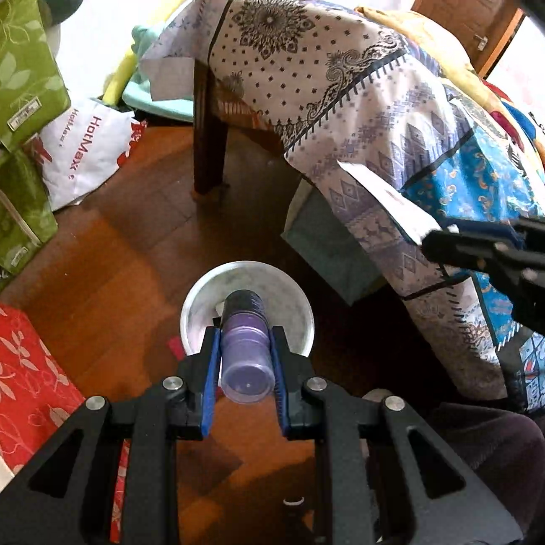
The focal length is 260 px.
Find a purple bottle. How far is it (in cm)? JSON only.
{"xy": [248, 379], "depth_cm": 9.0}
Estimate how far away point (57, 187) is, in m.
0.501
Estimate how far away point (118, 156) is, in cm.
59.9
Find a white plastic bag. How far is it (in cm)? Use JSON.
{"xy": [90, 141], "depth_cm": 48.9}
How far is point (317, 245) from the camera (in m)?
0.548
